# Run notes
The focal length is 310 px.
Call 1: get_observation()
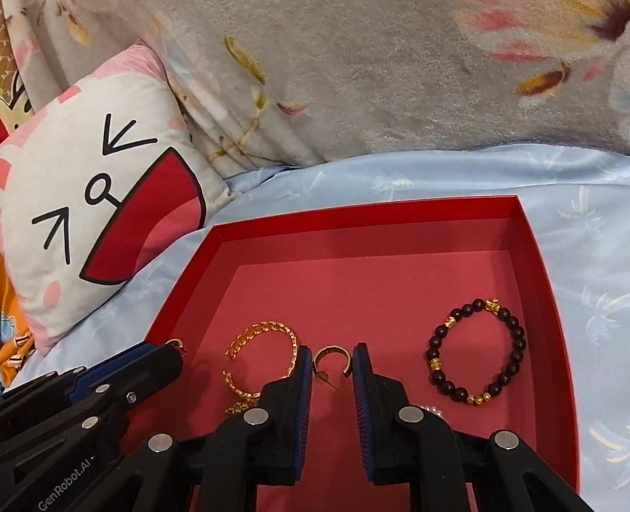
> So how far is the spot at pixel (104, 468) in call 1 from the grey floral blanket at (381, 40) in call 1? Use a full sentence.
The spot at pixel (104, 468) in call 1 and the grey floral blanket at (381, 40) in call 1 are 32.5 cm apart.
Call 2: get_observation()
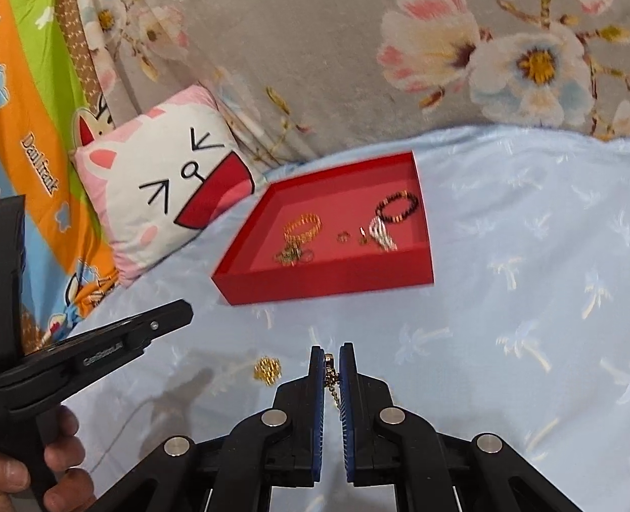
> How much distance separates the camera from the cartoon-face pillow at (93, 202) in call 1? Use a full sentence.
In camera coordinates, the cartoon-face pillow at (93, 202) in call 1 has a depth of 29.5 cm.
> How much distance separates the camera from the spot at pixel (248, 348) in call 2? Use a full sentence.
In camera coordinates, the spot at pixel (248, 348) in call 2 has a depth of 30.6 cm.
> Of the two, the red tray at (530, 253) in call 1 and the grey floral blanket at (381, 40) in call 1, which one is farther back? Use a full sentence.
Of the red tray at (530, 253) in call 1 and the grey floral blanket at (381, 40) in call 1, the one farther from the camera is the grey floral blanket.
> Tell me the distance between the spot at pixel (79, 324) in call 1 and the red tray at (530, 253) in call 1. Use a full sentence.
The Euclidean distance from the spot at pixel (79, 324) in call 1 to the red tray at (530, 253) in call 1 measures 49.2 cm.
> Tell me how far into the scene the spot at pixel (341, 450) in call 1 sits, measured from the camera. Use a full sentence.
Along the camera's viewing axis, the spot at pixel (341, 450) in call 1 is 14.4 cm out.
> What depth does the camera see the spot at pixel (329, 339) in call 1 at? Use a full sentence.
The estimated depth of the spot at pixel (329, 339) in call 1 from the camera is 20.0 cm.
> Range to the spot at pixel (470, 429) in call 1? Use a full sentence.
The distance between the camera and the spot at pixel (470, 429) in call 1 comes out to 12.8 cm.
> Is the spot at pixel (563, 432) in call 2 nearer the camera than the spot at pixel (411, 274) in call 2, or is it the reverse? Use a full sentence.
Measured from the camera, the closer of the spot at pixel (563, 432) in call 2 and the spot at pixel (411, 274) in call 2 is the spot at pixel (563, 432) in call 2.
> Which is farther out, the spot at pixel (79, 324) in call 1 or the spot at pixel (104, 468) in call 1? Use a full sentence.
Depth comparison of the spot at pixel (79, 324) in call 1 and the spot at pixel (104, 468) in call 1: the farther is the spot at pixel (79, 324) in call 1.
